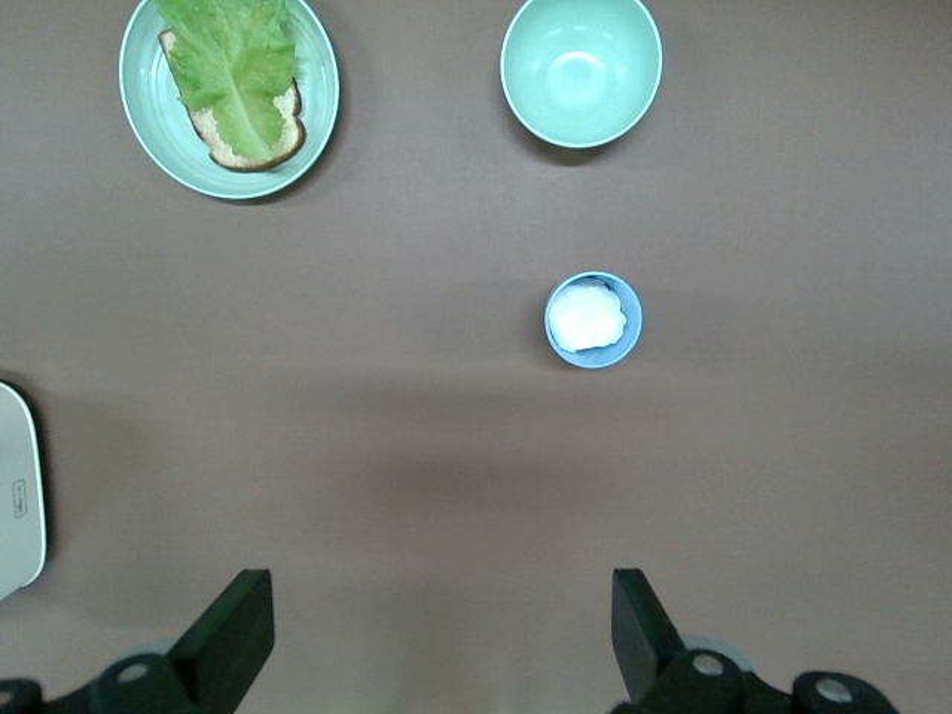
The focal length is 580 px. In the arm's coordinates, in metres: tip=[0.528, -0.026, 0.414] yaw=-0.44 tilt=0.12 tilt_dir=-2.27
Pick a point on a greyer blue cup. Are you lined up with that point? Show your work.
Greyer blue cup: pixel (595, 317)
Spot straight below the gripper: (483, 338)
Error right in the image ≈ 0.107 m
Error up in the image ≈ 0.022 m
Image right, in the arm's axes = (cos(yaw), sin(yaw)) = (cos(-0.44), sin(-0.44)) = (0.905, -0.426)
Image up, in the arm's axes = (-sin(yaw), cos(yaw)) = (0.426, 0.905)
Move = error right * image right + error up * image up = 0.107 * (0.905, -0.426) + 0.022 * (0.426, 0.905) = (0.106, -0.026) m
Goal = tip + move = (0.528, -0.026) + (0.106, -0.026) = (0.634, -0.052) m
Distance to move = sqrt(0.106^2 + (-0.026)^2) = 0.109 m
Lined up (within 0.02 m)? 0.109 >= 0.02, so no
